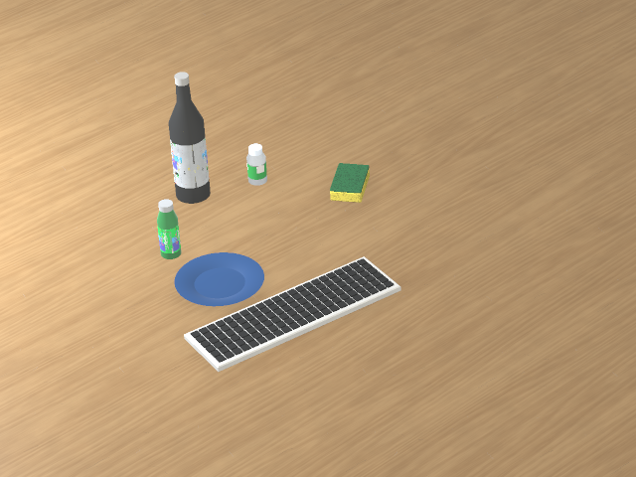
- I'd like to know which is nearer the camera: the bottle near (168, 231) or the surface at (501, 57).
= bottle near (168, 231)
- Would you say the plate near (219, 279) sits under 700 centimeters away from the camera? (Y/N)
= Y.
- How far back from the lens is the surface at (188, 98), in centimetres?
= 412
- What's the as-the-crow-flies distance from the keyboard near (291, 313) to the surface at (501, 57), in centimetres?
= 112
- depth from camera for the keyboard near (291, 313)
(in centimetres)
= 388
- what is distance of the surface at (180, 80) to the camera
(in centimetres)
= 409
